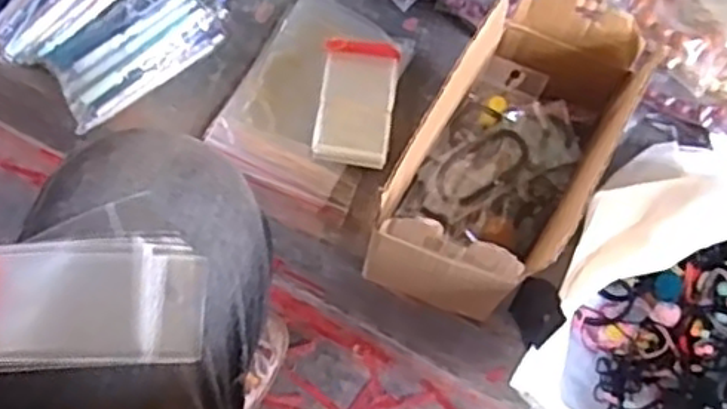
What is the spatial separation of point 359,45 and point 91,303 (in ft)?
1.418

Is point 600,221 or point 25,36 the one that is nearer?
point 600,221

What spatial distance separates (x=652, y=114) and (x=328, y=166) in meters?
0.294

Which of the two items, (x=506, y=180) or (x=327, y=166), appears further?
(x=327, y=166)

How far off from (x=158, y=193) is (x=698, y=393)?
1.538 ft

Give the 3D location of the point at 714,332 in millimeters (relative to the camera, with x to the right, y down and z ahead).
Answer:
(280, 102, 670)

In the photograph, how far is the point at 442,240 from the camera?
0.544 metres

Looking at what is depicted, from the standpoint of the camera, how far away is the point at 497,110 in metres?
0.621

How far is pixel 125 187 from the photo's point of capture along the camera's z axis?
404 mm

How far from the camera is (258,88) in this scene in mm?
735

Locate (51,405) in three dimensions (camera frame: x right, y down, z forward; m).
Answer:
(-0.141, 0.090, 0.373)

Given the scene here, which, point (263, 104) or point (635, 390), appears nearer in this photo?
point (635, 390)

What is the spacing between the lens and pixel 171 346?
14.97 inches

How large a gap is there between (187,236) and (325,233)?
30.2cm

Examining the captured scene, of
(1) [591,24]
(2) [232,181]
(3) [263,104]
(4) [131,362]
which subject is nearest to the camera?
(4) [131,362]

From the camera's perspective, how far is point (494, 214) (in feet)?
1.964

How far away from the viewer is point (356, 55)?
74.5 cm

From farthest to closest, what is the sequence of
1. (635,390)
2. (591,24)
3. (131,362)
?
(635,390) → (591,24) → (131,362)

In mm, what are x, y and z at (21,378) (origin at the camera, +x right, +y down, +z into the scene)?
(-156, 79, 376)

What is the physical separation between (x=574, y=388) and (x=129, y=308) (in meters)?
0.417

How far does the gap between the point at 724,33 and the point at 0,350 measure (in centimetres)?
62.3

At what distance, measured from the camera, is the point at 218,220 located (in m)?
0.422

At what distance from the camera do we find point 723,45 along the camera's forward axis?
70.8 cm
